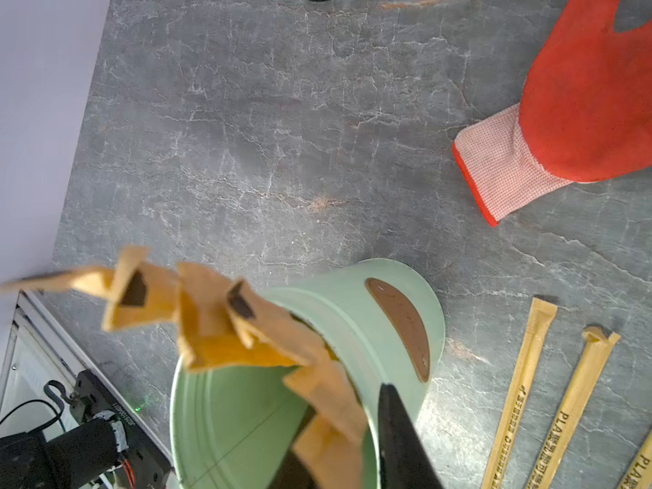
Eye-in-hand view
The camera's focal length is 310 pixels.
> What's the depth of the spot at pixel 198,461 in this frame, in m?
0.16 meters
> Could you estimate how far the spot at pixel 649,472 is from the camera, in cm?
18 centimeters
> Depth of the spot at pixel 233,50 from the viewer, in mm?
329 millimeters
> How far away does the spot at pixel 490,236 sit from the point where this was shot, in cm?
22 centimeters
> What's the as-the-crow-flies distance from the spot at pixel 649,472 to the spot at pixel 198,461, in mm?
264 millimeters
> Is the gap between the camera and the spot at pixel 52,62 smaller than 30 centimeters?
No
